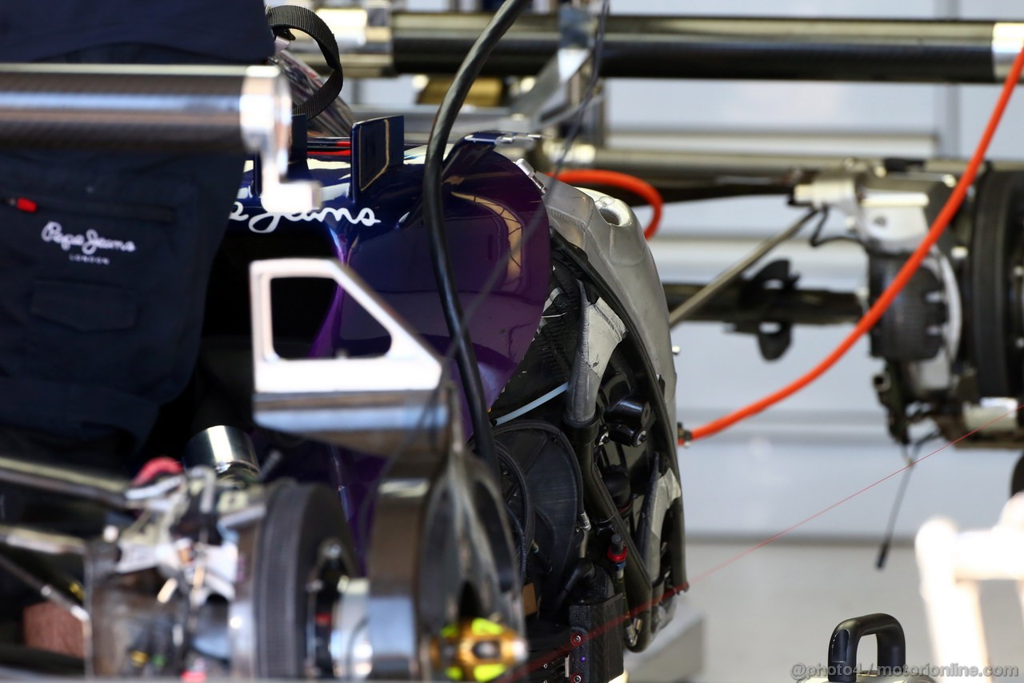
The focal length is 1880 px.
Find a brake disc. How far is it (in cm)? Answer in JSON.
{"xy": [299, 580], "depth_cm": 155.6}
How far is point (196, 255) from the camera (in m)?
1.808
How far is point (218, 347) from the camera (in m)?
2.036
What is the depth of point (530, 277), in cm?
198.1
